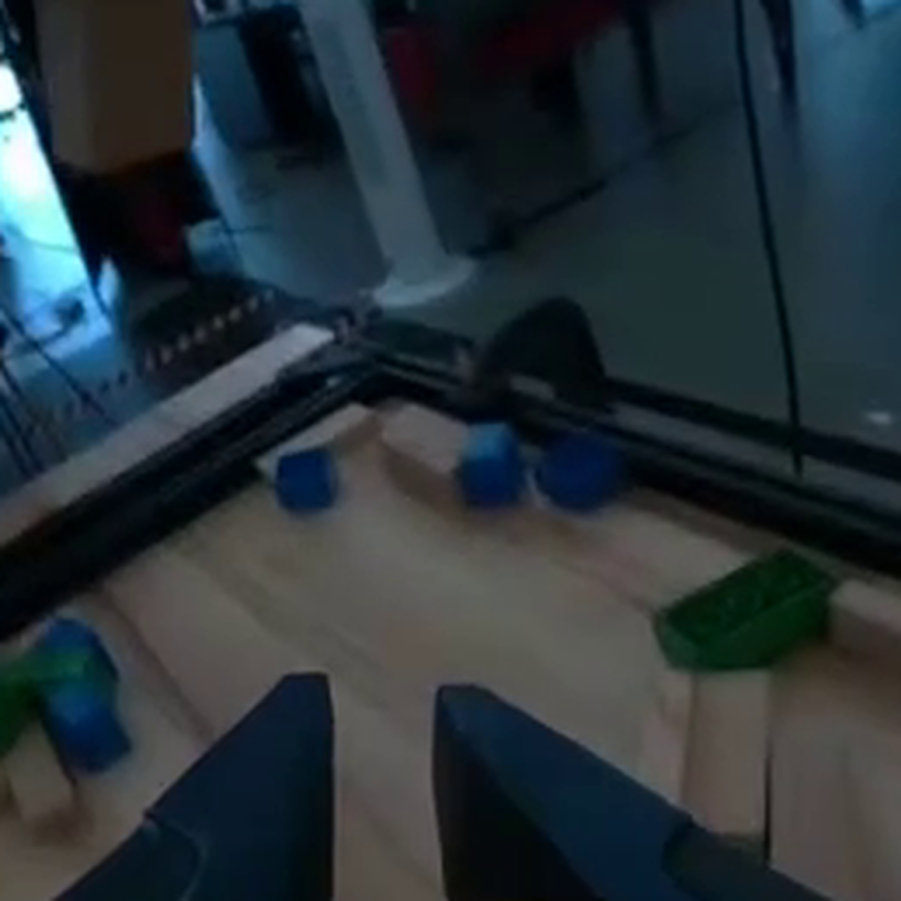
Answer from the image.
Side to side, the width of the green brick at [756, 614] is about 38 millimetres.
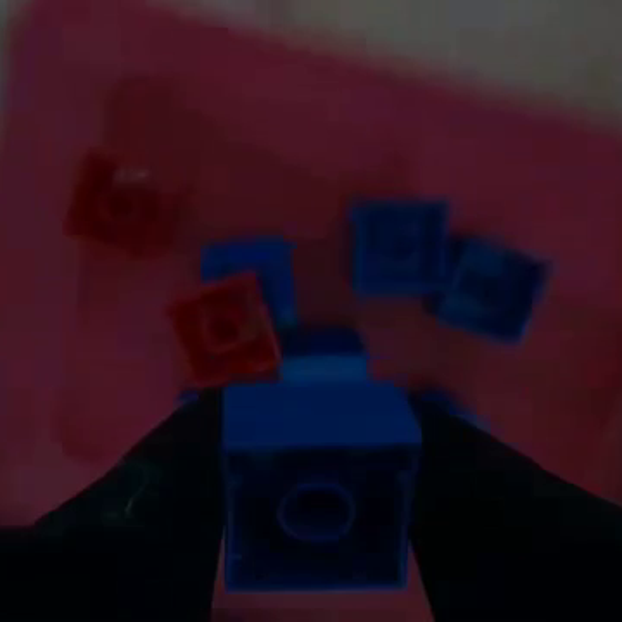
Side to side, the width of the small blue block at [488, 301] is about 32 millimetres.
